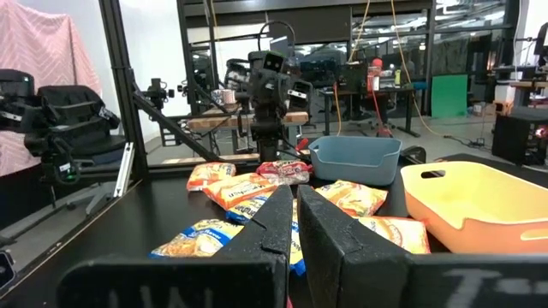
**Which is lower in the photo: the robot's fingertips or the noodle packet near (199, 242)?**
the noodle packet near (199, 242)

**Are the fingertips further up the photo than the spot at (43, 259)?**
yes

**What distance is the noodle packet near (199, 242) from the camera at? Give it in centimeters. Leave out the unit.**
35.1

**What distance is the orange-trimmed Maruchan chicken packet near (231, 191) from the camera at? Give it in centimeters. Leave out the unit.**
52.9

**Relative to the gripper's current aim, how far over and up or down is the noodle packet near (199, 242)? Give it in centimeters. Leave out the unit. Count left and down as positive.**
(+10.4, +17.5)

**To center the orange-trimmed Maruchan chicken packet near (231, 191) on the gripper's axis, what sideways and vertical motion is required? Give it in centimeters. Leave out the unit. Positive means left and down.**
(+8.9, +20.0)

